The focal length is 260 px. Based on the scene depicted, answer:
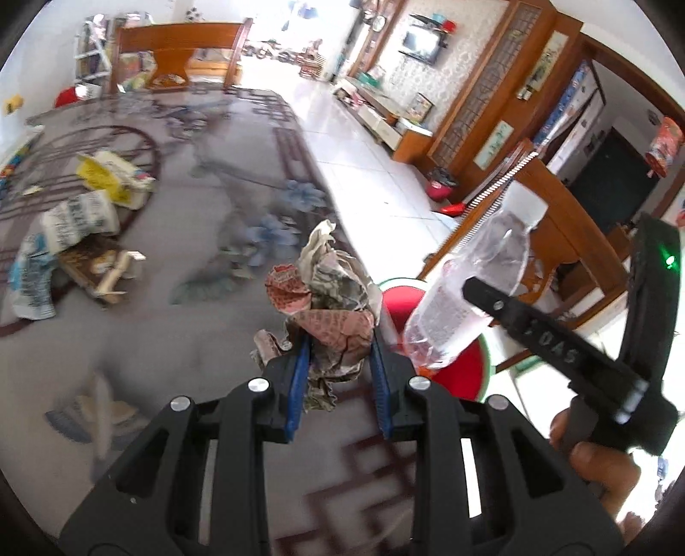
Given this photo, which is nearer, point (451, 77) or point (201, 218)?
point (201, 218)

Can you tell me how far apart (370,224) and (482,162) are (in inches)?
49.12

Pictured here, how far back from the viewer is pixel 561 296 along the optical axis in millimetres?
2086

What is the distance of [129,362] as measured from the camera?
0.468ft

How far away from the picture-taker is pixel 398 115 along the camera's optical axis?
93.70 inches

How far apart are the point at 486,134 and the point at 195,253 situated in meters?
2.428

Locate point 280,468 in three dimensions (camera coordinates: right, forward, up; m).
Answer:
(-0.042, 0.140, -0.139)

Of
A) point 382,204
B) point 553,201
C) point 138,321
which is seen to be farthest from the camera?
point 382,204

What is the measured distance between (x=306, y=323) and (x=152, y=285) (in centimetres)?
17.3

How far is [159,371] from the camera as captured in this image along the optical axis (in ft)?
0.493

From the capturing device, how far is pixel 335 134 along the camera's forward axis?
2.393m

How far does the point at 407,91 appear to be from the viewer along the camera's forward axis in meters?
2.585

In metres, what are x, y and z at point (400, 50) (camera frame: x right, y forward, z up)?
(0.785, 2.502, 2.849)

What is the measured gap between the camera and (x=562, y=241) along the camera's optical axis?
0.425 m

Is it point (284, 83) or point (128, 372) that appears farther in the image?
point (284, 83)

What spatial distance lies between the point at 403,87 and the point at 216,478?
3540 mm

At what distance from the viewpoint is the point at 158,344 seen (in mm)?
162

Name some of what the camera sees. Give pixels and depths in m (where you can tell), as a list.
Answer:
- wooden chair (176,55)
- crumpled newspaper wad (329,295): 0.115 m
- brown box (94,265)
